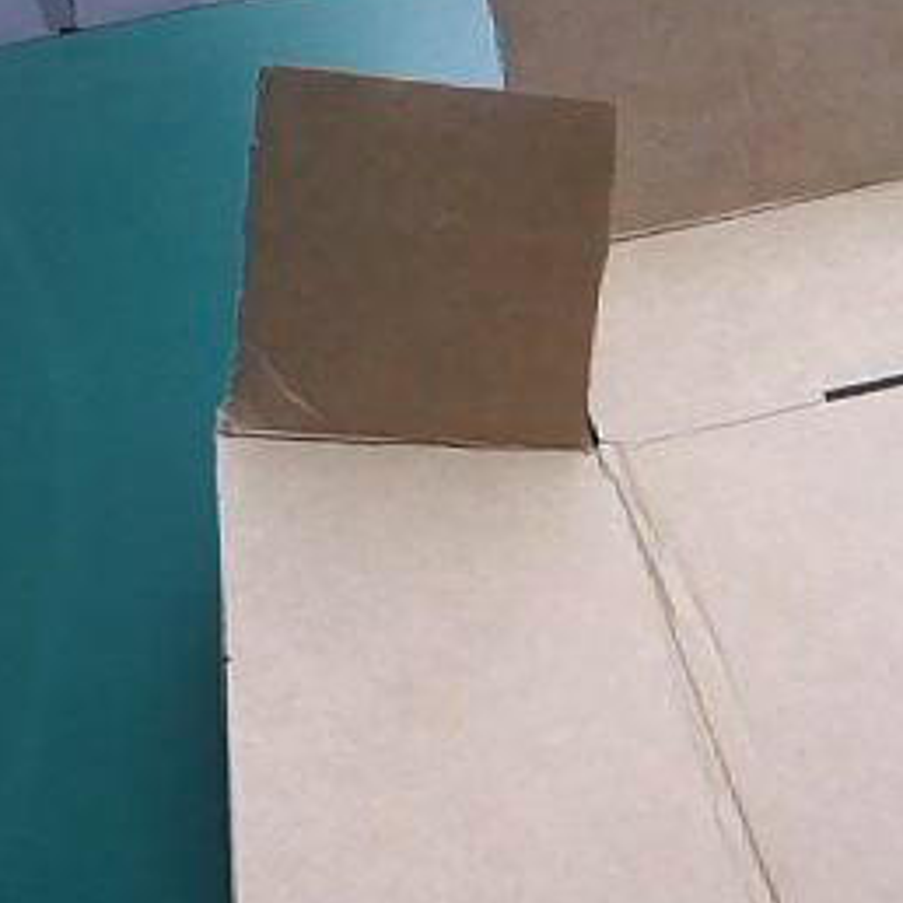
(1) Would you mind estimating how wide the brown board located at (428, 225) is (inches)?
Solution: Approximately 3.3 inches.
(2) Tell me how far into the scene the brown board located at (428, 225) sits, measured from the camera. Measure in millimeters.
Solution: Approximately 413 millimeters.
